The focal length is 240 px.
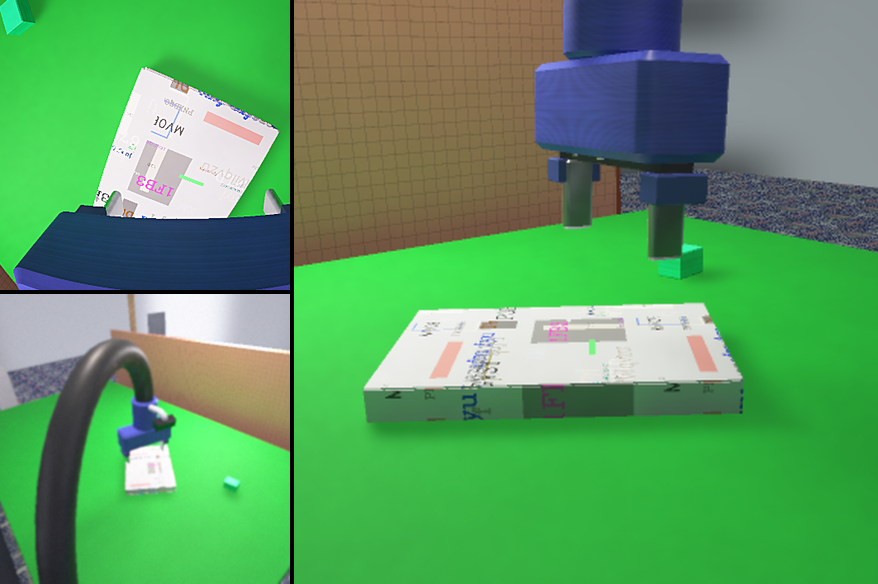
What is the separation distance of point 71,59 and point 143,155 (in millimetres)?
129

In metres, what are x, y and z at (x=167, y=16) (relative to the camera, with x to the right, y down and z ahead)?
(0.018, -0.124, 0.205)

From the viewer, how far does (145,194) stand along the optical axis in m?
0.256

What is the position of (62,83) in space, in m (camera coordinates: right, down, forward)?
(-0.094, -0.065, 0.249)

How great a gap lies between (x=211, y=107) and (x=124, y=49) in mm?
104

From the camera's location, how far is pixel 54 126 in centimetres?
26.9

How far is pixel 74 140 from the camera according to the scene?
27.1 centimetres

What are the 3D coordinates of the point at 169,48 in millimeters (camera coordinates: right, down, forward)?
(21, -94, 217)

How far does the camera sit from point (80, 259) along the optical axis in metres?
0.087

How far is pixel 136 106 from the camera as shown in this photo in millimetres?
222

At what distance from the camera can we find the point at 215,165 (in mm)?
230

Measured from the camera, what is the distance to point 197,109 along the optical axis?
0.213m

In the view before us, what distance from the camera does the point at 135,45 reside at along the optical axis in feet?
0.726

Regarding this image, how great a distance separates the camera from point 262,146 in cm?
21.5
